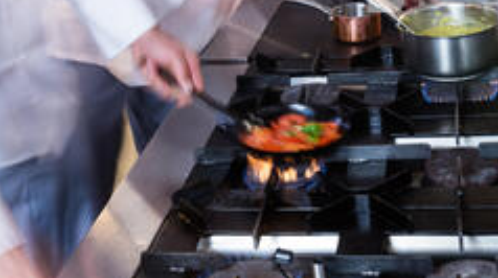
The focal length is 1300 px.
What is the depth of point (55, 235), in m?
3.25
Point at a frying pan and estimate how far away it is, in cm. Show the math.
Location: (273, 116)
Endpoints: (193, 95), (348, 128)
Size in pixels = √((348 - 193)² + (128 - 95)²) = 158 px
True size ≈ 32.1 cm
Distance from the camera = focal length × true size / size in pixels = 1300 × 32.1 / 158 = 264.1 cm
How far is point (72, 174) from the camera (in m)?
3.34
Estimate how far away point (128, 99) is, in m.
3.71
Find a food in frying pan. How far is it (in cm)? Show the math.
Location: (291, 134)
Endpoints: (241, 139), (340, 130)
Size in pixels = √((340 - 241)² + (139 - 130)²) = 99 px
True size ≈ 19.4 cm
Distance from the camera = focal length × true size / size in pixels = 1300 × 19.4 / 99 = 254.7 cm
